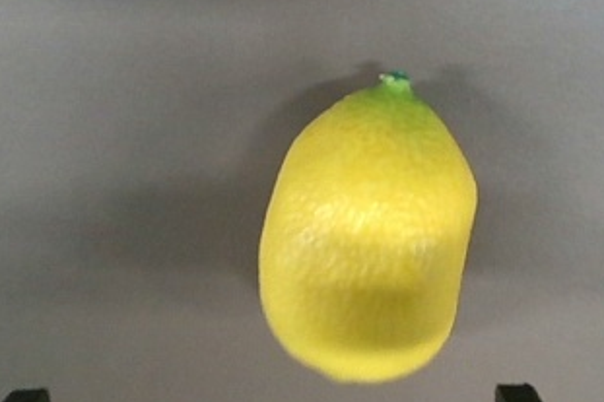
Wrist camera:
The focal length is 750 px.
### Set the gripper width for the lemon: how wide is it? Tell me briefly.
Just about 5.7 centimeters.

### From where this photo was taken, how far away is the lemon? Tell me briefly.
About 19.7 centimeters.

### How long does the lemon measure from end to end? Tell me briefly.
Around 9.2 centimeters long.

